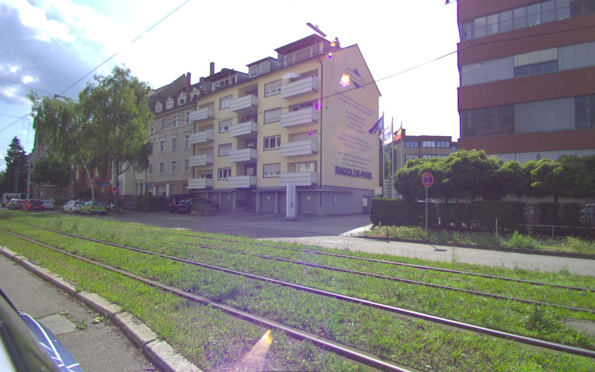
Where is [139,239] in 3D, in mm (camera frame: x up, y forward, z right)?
(-1806, 10563, -5240)

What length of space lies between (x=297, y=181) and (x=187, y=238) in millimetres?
17651

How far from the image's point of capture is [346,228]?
18.0m

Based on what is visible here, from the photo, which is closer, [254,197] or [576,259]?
[576,259]

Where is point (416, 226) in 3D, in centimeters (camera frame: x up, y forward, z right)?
(-219, 1694, 676)

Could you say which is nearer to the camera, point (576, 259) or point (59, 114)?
point (576, 259)

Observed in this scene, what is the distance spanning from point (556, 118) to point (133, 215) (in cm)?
4037

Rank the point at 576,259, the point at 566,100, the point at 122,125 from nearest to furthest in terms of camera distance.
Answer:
the point at 576,259 < the point at 566,100 < the point at 122,125

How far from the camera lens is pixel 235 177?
1330 inches

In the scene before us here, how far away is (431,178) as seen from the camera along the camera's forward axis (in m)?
13.4

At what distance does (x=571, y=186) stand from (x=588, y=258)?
421cm

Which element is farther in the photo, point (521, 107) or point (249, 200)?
point (249, 200)

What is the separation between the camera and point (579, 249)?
10.3m

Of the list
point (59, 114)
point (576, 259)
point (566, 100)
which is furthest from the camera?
point (59, 114)

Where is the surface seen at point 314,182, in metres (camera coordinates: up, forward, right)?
(0.18, 28.04, 1.99)

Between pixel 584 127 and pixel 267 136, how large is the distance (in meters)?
27.1

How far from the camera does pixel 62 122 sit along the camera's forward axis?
34.2 metres

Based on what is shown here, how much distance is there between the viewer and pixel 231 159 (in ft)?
113

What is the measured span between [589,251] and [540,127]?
2080 centimetres

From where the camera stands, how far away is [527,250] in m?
10.6

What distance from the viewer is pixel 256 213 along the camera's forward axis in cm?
3296

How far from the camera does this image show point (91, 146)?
109 feet

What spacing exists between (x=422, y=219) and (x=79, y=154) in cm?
3821
